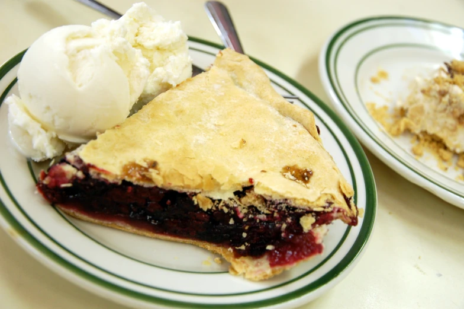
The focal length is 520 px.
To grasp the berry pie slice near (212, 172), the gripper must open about 0.077 m.
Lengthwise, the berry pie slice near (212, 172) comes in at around 0.121 m.
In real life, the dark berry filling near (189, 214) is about 0.124 m long.
